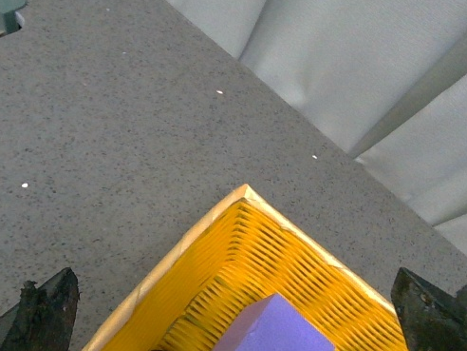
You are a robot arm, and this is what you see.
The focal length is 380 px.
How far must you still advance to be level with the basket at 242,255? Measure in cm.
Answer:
About 19.6 cm.
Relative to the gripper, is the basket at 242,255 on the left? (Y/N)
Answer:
N
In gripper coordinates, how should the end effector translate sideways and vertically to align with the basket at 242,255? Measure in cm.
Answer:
3.1 cm right; 13.6 cm down.
